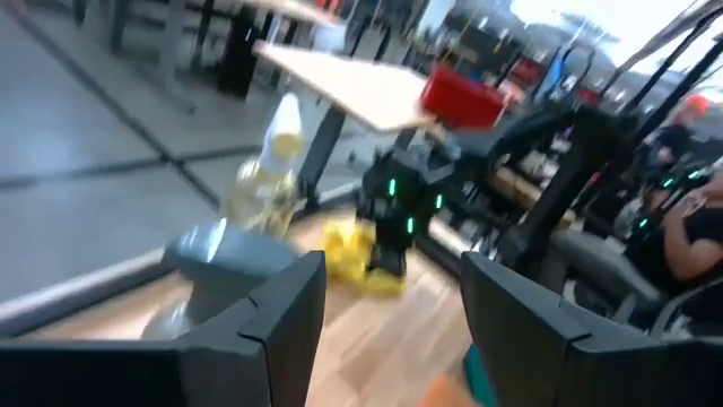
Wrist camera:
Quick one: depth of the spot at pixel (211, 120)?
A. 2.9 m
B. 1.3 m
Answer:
A. 2.9 m
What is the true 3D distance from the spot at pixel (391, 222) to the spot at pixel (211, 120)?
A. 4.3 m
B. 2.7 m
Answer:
B. 2.7 m
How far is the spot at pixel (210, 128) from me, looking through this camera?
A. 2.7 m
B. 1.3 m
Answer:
A. 2.7 m
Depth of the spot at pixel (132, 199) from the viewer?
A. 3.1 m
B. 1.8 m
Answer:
B. 1.8 m
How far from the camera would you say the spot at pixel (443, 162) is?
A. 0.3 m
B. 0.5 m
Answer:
B. 0.5 m
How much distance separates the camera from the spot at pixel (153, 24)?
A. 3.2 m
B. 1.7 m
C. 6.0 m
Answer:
A. 3.2 m
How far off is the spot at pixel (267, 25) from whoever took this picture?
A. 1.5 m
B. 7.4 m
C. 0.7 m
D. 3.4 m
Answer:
D. 3.4 m
